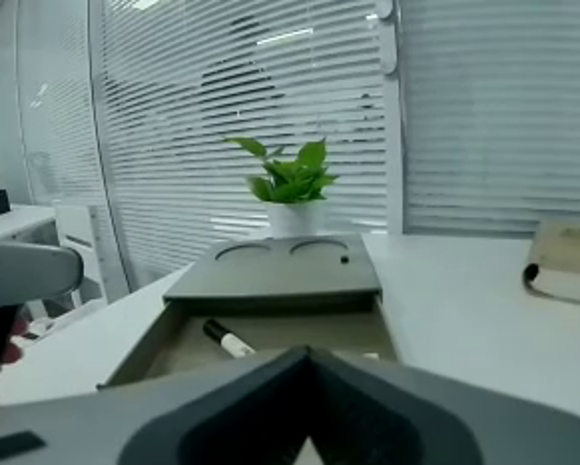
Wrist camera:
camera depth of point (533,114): 413 mm.
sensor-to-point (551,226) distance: 393 mm.
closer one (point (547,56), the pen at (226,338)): The pen at (226,338).
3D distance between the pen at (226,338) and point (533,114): 601 mm.
